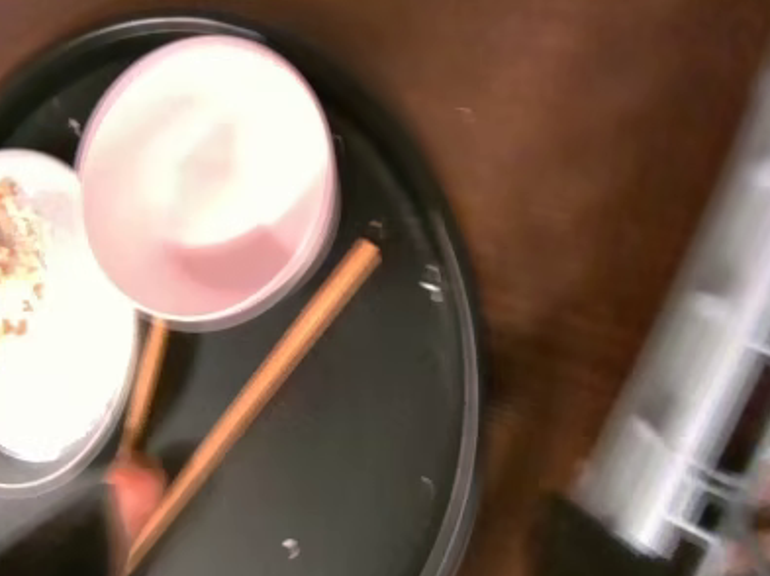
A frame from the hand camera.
how much do we shift the wrist sideways to center the fingers on the wooden stick @ [339, 288]
Use mm. Roughly is fine. Format: JSON Count right as positive.
Answer:
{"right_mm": 11}
How much farther forward along the tool axis is the wooden stick @ [339, 288] than the fingertips? Use mm. Roughly is fine. Format: JSON
Answer:
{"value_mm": 191}
